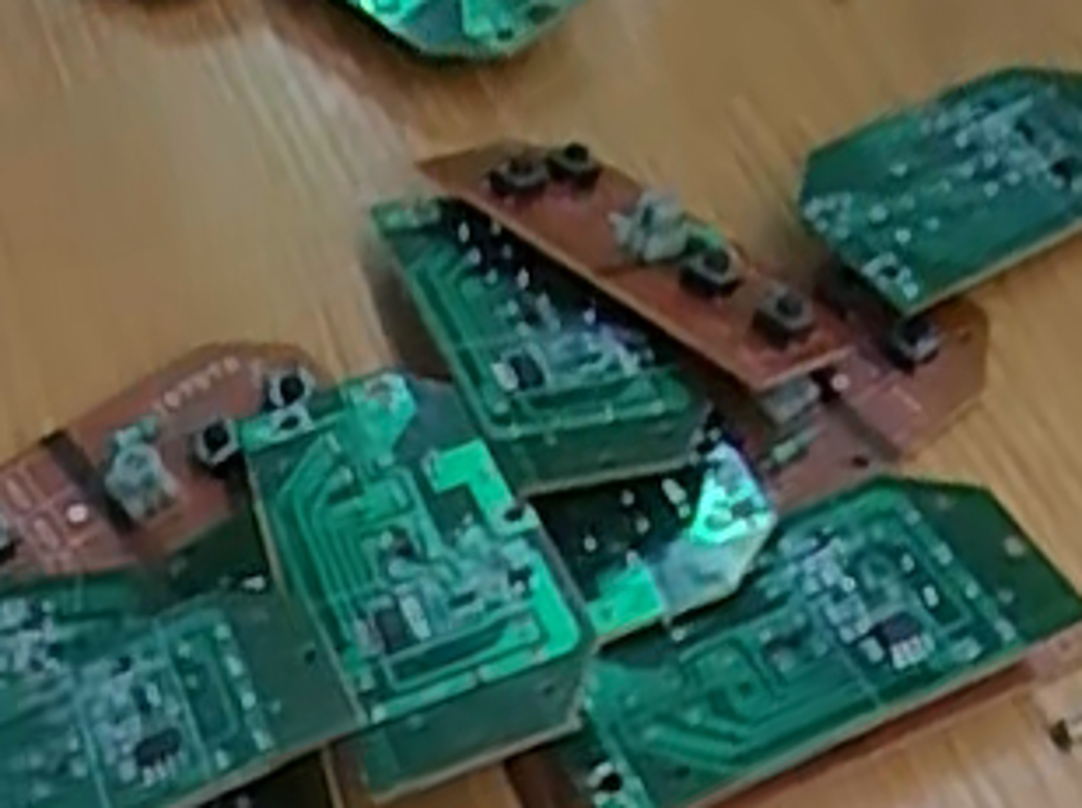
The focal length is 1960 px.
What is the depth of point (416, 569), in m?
0.23
